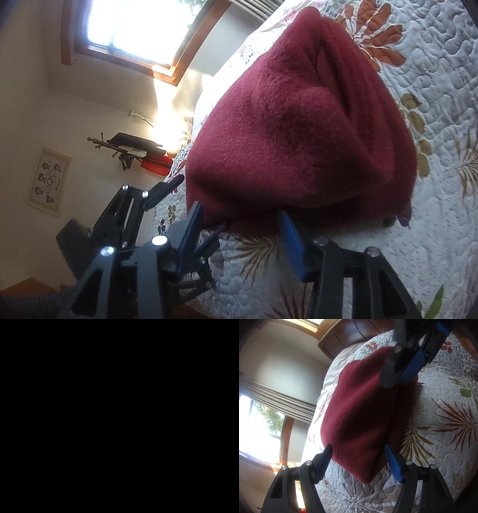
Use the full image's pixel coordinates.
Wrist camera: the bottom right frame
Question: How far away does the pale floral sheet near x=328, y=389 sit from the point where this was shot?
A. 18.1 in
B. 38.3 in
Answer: B.

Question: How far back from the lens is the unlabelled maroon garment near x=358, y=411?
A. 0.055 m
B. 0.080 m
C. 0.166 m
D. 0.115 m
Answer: D.

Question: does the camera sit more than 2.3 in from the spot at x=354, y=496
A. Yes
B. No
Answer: A.

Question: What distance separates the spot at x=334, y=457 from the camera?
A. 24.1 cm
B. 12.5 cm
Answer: B.

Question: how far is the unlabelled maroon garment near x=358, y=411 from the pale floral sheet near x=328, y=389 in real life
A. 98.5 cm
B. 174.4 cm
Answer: A.

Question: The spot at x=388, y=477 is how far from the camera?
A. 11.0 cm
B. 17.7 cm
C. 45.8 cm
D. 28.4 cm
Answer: A.

